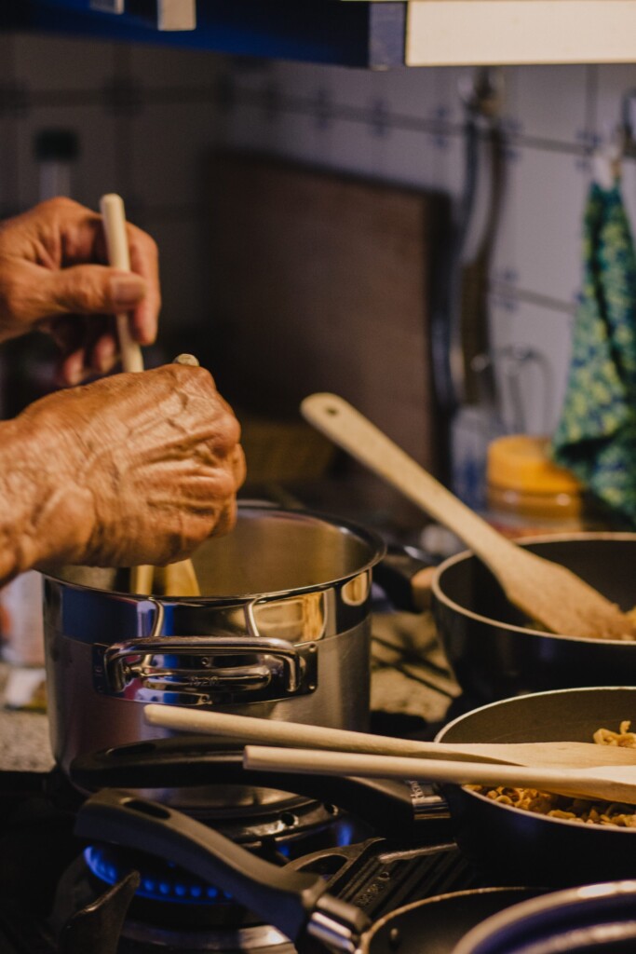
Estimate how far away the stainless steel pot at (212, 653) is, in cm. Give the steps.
Endpoints: (43, 636), (371, 636)
True size ≈ 21.9 cm
Size in the image = 371 - 43 = 328 px
Focal length ≈ 2110 px
Depth = focal length * true size / size in the image = 2110 * 21.9 / 328 = 140.9 cm
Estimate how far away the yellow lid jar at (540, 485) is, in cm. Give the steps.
Endpoints: (534, 436), (534, 534)
True size ≈ 9.5 cm
Size in the image = 534 - 436 = 98 px
Depth = focal length * true size / size in the image = 2110 * 9.5 / 98 = 204.5 cm
